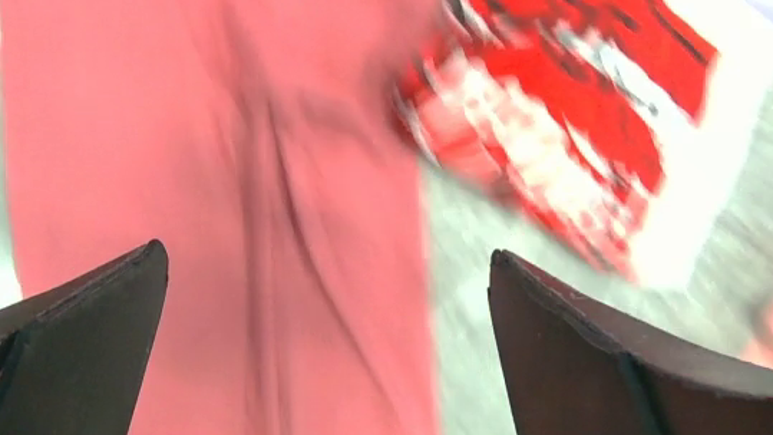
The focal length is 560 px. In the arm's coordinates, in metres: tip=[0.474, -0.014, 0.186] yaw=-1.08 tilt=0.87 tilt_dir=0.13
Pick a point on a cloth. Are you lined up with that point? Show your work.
Cloth: at (211, 6)
Where the gripper would land if lowered vertically: (218, 199)
Offset right in the picture ≈ -0.003 m
Offset up in the picture ≈ 0.104 m
Picture right, in the arm's axes = (cos(yaw), sin(yaw)) = (cos(-1.08), sin(-1.08)) = (0.471, -0.882)
Picture up, in the arm's axes = (-sin(yaw), cos(yaw)) = (0.882, 0.471)
Move = offset right × picture right + offset up × picture up = -0.003 × (0.471, -0.882) + 0.104 × (0.882, 0.471) = (0.090, 0.052) m
Goal = tip + move = (0.474, -0.014) + (0.090, 0.052) = (0.564, 0.038) m
Length of the move = √(0.090² + 0.052²) = 0.104 m
Lined up (within 0.02 m)? 0.104 ≥ 0.02, so no
